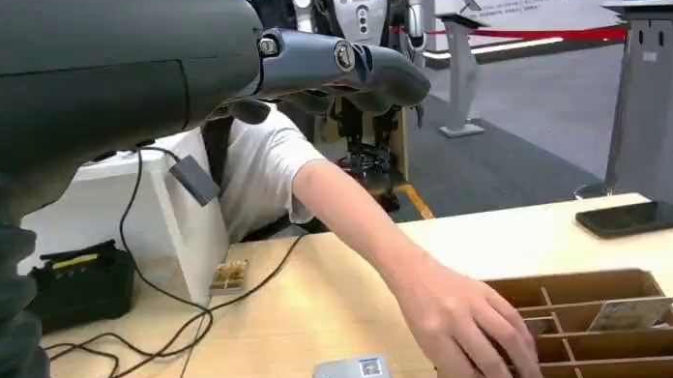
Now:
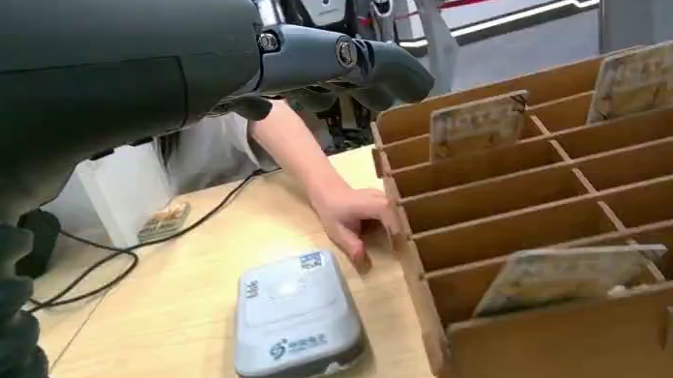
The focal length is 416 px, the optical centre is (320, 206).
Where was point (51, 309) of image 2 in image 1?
[154, 360]
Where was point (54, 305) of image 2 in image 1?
[157, 357]
